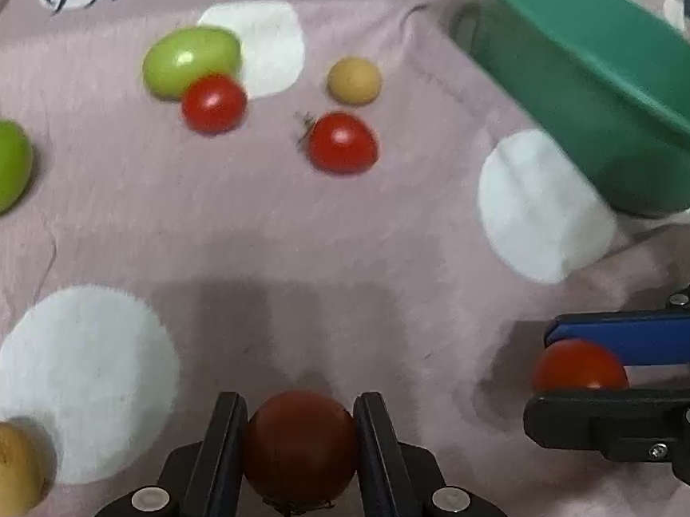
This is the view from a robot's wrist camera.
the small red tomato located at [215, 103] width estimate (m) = 0.030
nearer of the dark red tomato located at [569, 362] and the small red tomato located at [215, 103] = dark red tomato
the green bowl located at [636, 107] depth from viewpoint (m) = 0.171
